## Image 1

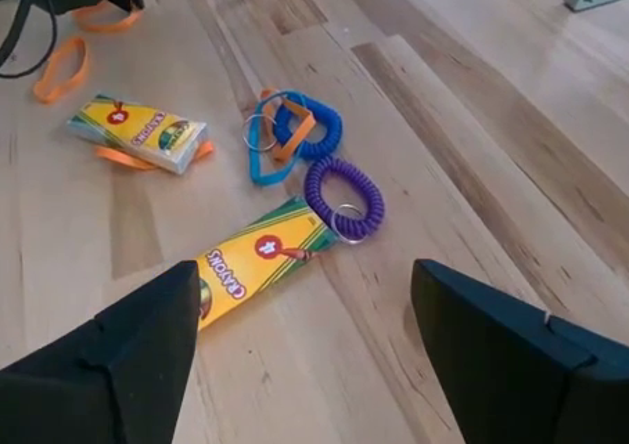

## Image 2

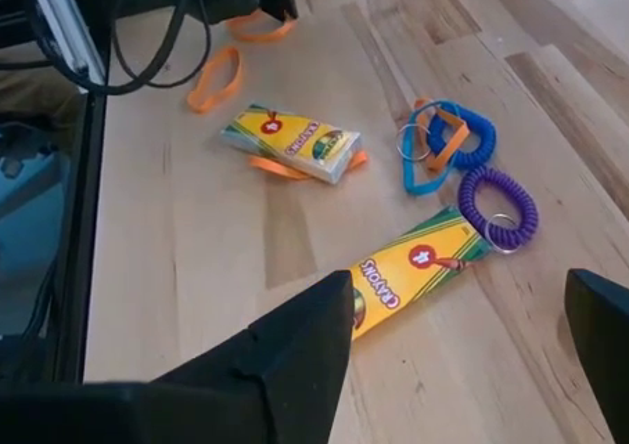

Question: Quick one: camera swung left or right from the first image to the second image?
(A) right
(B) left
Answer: B

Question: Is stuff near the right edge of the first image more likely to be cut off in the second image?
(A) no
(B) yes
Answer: B

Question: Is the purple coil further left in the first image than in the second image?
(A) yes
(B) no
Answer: A

